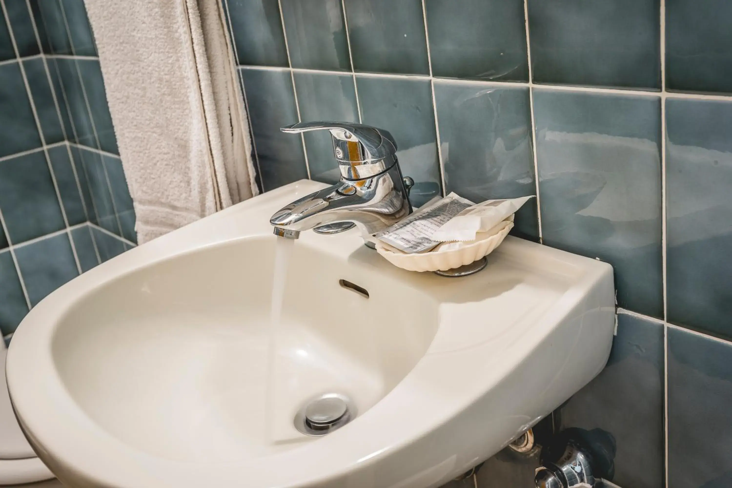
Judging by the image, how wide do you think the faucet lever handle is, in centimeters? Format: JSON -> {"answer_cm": 5.0}
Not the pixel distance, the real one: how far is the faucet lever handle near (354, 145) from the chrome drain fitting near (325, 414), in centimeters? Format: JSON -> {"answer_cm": 25.6}
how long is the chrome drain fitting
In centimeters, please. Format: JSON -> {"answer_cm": 5.9}
